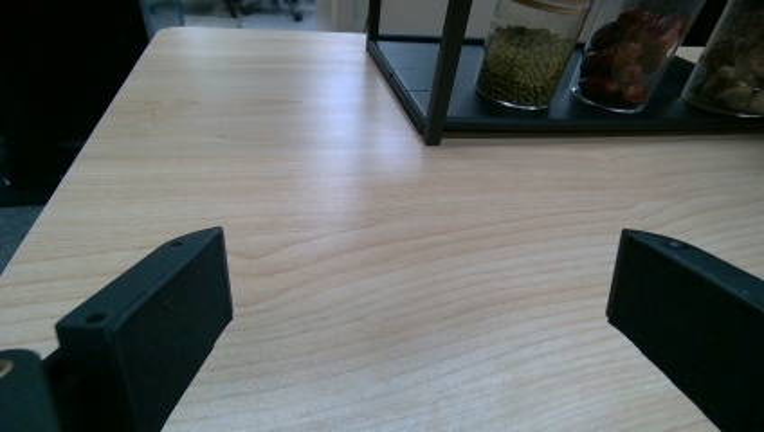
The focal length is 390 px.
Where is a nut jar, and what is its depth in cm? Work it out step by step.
Position in the image: (640, 26)
Opposite edges: (596, 23), (668, 64)
Size in pixels = sqrt((668 - 596)**2 + (64 - 23)**2) = 83 px
Actual size ~ 6.5 cm
Depth = focal length * actual size / size in pixels = 390 * 6.5 / 83 = 30.5 cm
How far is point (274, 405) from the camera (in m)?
0.121
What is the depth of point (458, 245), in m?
0.187
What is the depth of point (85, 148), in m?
0.218
